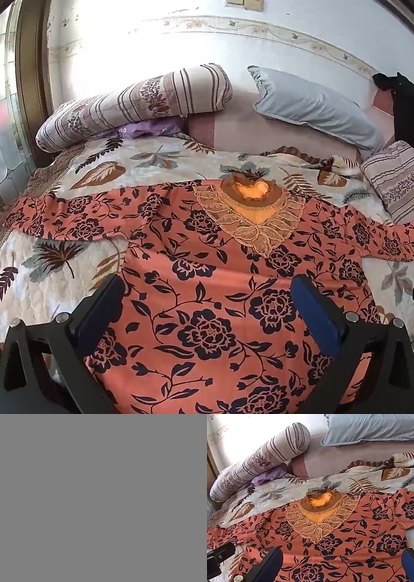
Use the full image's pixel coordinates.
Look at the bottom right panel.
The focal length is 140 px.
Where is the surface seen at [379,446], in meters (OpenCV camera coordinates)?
(0.340, -0.272, 0.634)

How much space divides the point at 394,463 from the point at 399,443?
0.433ft

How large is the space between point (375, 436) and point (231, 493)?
0.912 metres

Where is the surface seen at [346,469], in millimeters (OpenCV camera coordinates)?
(181, -148, 715)

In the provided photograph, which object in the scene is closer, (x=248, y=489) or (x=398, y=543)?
(x=398, y=543)

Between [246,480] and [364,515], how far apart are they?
67.6 cm

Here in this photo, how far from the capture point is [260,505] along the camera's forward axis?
26.57 inches

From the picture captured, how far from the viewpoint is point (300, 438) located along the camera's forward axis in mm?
638

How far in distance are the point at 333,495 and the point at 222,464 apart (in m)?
1.256

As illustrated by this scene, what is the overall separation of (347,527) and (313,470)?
1.489 ft

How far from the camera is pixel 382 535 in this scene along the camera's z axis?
31.4 cm

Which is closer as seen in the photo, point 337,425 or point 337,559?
point 337,559

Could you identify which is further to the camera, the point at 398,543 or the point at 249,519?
the point at 249,519

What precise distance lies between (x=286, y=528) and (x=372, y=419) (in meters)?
0.599

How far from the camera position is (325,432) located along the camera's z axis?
934 millimetres

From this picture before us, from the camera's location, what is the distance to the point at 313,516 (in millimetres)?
486

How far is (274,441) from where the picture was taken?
0.629 metres

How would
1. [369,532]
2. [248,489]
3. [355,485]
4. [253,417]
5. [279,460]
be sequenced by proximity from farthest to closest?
[253,417]
[248,489]
[279,460]
[355,485]
[369,532]

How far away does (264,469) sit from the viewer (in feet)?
2.426

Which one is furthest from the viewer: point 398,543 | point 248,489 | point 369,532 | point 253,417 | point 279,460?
point 253,417

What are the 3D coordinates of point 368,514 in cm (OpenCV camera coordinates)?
(17.4, 5.0, 40.9)

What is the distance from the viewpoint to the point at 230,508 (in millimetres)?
767

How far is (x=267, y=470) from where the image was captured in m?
0.778
